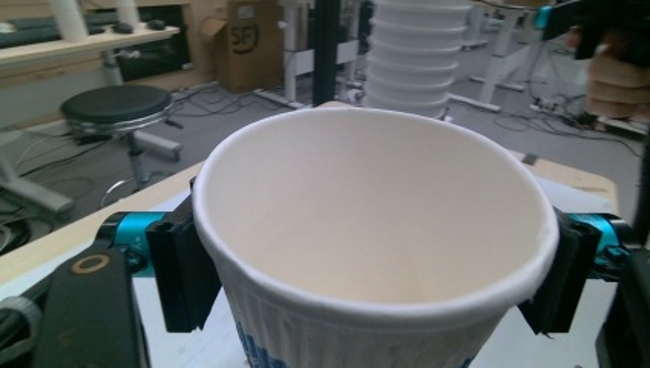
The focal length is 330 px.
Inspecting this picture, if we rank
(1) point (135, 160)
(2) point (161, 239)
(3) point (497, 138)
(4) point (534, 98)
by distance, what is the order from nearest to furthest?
(2) point (161, 239) → (1) point (135, 160) → (3) point (497, 138) → (4) point (534, 98)

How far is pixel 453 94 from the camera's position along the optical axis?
9.212 feet

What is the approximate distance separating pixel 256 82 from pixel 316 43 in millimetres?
1347

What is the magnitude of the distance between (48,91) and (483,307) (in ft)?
6.33

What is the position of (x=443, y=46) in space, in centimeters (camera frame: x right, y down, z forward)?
(9.5, -10.7, 26.2)

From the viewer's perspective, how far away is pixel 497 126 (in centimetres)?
231.6

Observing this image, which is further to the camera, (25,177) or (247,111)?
(247,111)

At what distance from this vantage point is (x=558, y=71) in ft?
9.62

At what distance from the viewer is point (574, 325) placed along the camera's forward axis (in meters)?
0.31

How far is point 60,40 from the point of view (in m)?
1.16

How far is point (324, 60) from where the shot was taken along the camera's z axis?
1.42 metres

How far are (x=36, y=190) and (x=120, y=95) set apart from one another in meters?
0.66

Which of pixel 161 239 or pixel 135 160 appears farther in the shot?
pixel 135 160

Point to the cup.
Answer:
[368, 253]

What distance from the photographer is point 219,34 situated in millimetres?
2442

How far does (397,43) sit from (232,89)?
2523 millimetres

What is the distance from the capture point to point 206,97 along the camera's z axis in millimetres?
2487

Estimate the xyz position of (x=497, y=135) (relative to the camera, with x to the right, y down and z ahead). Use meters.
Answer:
(1.148, -0.309, 2.186)
